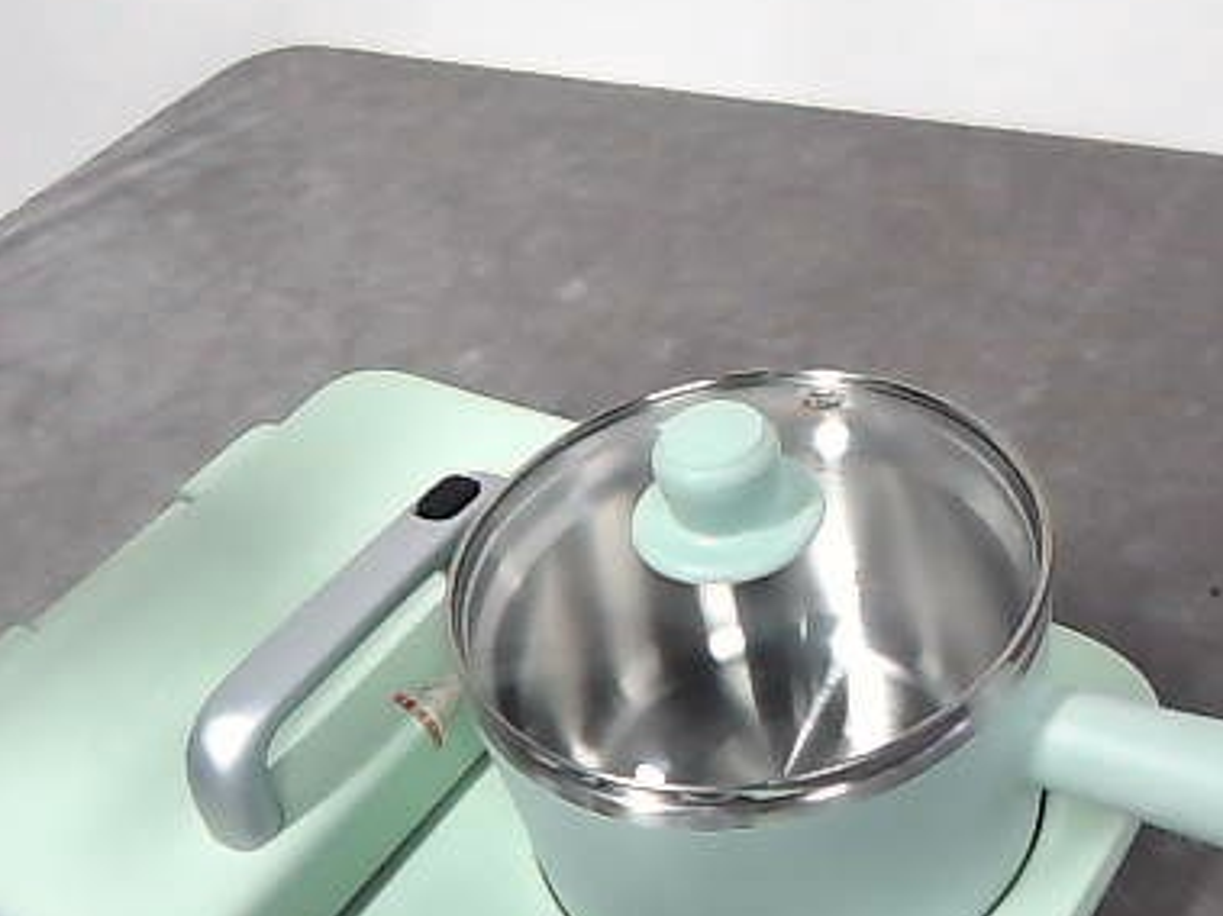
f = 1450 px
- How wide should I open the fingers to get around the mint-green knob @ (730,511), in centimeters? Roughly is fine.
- It measures about 4 cm.
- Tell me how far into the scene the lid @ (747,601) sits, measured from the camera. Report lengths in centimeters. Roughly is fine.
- Roughly 36 cm.
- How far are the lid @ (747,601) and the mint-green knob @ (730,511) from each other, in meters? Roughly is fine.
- I'd say 0.02 m.
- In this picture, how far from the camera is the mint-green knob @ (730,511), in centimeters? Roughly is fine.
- It's about 35 cm away.
